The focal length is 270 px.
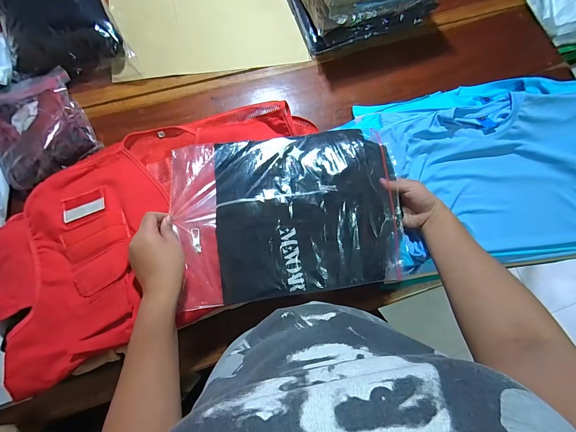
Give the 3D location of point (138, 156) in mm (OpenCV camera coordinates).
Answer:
(-286, -115, 510)

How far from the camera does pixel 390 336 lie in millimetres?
267

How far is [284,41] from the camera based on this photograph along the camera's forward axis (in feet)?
2.118

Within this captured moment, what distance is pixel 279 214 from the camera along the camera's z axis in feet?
1.448

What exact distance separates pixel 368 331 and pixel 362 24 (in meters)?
0.617

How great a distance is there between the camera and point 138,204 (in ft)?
1.544

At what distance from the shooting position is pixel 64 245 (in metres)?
0.448

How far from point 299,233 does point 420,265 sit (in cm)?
23.2

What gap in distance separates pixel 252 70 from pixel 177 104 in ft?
0.616

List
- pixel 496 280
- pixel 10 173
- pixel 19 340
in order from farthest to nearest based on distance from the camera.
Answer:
pixel 10 173
pixel 19 340
pixel 496 280

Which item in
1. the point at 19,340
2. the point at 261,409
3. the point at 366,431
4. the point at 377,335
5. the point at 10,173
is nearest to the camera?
the point at 366,431

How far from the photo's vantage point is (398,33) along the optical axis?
65.0 centimetres

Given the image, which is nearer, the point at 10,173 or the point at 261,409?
the point at 261,409

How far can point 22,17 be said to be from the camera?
52.0 cm

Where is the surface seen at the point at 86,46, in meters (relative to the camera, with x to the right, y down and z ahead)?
(-0.418, -0.351, 0.552)

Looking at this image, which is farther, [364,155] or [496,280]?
[364,155]

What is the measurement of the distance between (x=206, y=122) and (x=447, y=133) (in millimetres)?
484

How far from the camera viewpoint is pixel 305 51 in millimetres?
627

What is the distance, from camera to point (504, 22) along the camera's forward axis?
2.172 feet

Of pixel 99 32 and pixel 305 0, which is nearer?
pixel 99 32

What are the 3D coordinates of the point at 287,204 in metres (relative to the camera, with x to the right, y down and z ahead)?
(-0.001, -0.020, 0.441)

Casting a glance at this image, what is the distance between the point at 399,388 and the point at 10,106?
77.8cm

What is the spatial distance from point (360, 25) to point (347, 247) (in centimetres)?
48.7
